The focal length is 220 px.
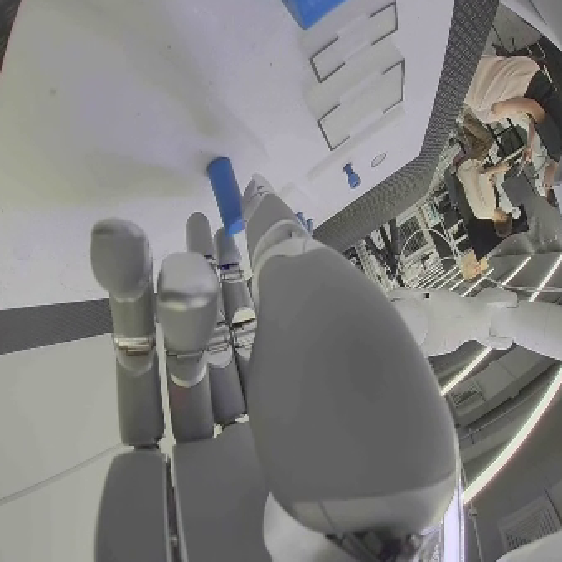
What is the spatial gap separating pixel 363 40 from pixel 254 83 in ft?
0.214

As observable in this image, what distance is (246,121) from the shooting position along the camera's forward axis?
12.6 cm

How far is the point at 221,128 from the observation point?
12.1 centimetres

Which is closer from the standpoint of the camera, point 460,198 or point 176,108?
point 176,108

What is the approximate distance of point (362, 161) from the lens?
229 millimetres

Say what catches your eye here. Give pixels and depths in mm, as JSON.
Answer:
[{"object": "peg", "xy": [227, 193], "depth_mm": 127}]

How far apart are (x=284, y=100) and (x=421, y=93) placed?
0.154 m

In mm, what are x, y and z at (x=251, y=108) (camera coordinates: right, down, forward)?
(-19, -84, 120)

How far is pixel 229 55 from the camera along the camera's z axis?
0.282 ft

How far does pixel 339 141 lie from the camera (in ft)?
0.512

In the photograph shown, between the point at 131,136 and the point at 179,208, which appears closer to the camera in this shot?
the point at 131,136

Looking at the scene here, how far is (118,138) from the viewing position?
89mm

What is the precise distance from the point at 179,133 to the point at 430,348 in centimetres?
42.8

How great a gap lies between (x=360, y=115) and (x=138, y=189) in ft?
0.520

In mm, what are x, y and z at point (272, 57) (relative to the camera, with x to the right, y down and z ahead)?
(-5, -95, 96)

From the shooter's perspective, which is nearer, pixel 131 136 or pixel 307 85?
pixel 131 136

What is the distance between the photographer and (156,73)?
75 mm

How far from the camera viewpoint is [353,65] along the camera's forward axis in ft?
0.342
